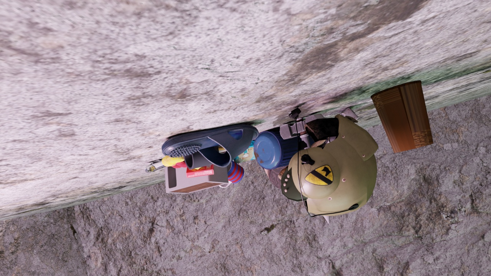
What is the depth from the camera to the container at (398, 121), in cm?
95.7
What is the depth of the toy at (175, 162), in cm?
112.3
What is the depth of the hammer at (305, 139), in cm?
104.8
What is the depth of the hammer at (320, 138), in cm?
113.6
